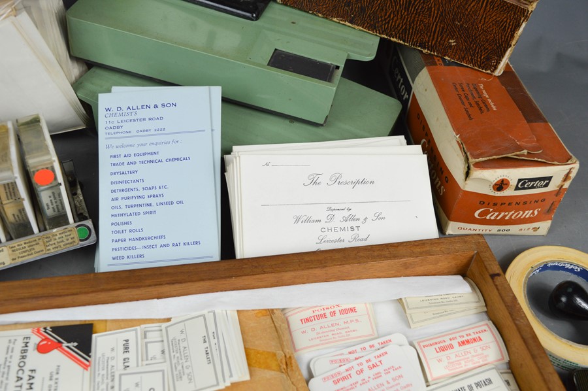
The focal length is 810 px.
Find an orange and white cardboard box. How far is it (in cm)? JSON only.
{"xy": [481, 144], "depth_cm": 50.7}
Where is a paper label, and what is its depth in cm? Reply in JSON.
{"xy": [353, 354], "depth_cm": 46.3}
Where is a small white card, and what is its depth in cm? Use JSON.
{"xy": [326, 199], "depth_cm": 50.8}
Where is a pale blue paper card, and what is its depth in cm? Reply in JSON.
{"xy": [157, 179], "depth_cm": 50.1}
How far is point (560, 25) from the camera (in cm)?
68.4
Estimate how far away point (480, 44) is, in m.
0.544
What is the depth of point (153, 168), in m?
0.503
